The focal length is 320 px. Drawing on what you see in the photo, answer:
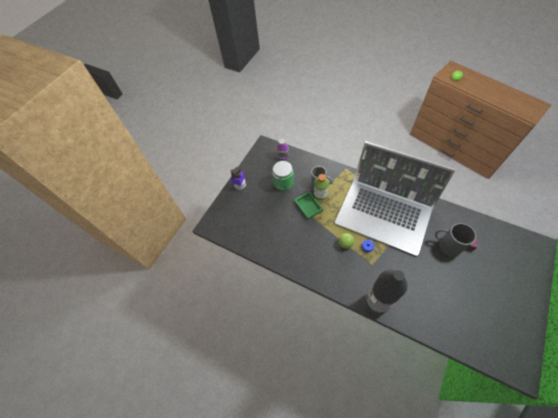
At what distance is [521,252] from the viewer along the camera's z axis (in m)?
1.23

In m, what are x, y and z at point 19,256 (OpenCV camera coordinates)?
(-1.871, 0.343, 2.307)

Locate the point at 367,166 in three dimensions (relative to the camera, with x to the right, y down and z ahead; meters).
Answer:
(0.370, -0.177, 1.338)

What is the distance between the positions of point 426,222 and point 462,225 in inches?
5.54

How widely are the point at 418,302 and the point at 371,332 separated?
0.84 meters

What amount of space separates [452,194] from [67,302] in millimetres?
2768

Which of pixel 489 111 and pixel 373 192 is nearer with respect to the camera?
pixel 373 192

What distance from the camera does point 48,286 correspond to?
2.18 meters

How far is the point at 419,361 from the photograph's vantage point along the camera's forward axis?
180.6cm

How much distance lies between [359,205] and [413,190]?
0.22 metres

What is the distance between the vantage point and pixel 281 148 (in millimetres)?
1458

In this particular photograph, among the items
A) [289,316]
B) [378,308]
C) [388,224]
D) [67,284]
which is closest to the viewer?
[378,308]

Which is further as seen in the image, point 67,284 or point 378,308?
point 67,284

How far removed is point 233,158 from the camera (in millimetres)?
2629

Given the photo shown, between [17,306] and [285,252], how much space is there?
2007mm

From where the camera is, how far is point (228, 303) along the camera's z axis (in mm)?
2040

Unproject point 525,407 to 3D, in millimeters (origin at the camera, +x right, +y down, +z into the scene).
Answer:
(1005, 813, 1305)

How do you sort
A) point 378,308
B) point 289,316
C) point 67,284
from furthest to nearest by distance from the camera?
point 67,284 > point 289,316 > point 378,308

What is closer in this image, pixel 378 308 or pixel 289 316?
pixel 378 308

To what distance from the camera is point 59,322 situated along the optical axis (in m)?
2.05

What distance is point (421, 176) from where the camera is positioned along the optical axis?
1253 millimetres

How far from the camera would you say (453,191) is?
234.3 cm

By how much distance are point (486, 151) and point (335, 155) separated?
105.2 centimetres
